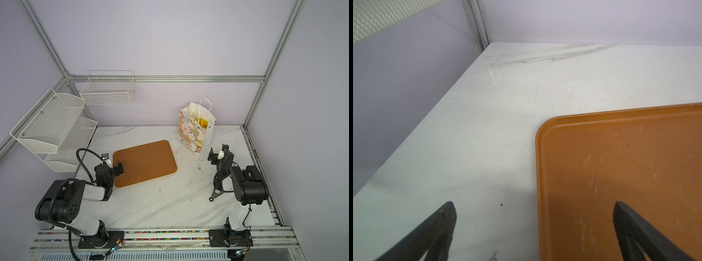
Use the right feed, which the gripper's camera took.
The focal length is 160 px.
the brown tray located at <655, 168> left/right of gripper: right
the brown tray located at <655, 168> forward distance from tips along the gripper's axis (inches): 2.4
